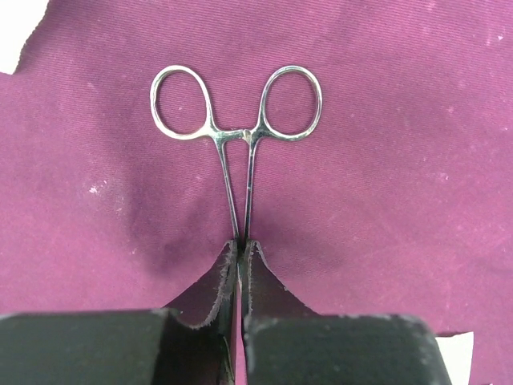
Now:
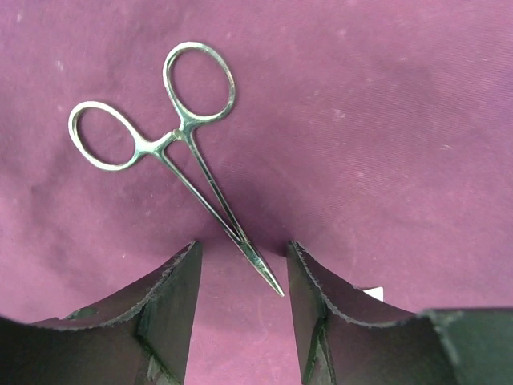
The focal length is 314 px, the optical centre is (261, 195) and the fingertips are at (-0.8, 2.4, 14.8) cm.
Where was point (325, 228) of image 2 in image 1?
[421, 276]
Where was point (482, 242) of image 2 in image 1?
out of view
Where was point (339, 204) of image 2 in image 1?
[436, 254]
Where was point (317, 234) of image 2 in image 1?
[412, 281]
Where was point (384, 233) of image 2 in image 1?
[477, 280]
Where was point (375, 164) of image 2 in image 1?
[473, 219]
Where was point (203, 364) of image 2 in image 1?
out of view
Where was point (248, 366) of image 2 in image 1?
out of view
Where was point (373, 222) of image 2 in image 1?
[468, 270]
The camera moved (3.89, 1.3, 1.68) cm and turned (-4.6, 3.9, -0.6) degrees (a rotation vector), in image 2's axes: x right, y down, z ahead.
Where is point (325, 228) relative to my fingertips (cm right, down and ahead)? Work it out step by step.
Same point in image 1: (421, 276)
Lens distortion: small
With the camera's turn undone = (421, 276) rotated by (4.6, -3.9, 0.6) degrees = (392, 249)
Shift in x = 392 − 325 = 67 px
Pixels from centre = 392 − 261 = 131 px
Depth = (focal length × move right − pixels from centre × move ahead) ÷ shift = (314 × 3.89 − 131 × 1.68) ÷ 67 = (1221.46 − 220.08) ÷ 67 = 1001.38 ÷ 67 = 14.9 cm
Right of the camera = (x − centre x) × depth ÷ focal length = (325 − 261) × 14.9 ÷ 314 = 3.0 cm
Down from the camera = (y − centre y) × depth ÷ focal length = (228 − 195) × 14.9 ÷ 314 = 1.6 cm
Offset = (right, down, depth) − fingertips = (3.0, 1.6, 14.9) − (-0.8, 2.4, 14.8) = (3.8, -0.8, 0.1) cm
Between the fingers? maybe
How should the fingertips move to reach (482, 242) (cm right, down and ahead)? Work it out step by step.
Same point in image 1: out of view, so can't triangulate
Depth ≈ 15.3 cm
Right of the camera ≈ 11.0 cm
Down from the camera ≈ 2.4 cm
Offset = (right, down, depth) − fingertips = (11.0, 2.4, 15.3) − (-0.8, 2.4, 14.8) = (11.8, 0.0, 0.5) cm
Between the fingers? no
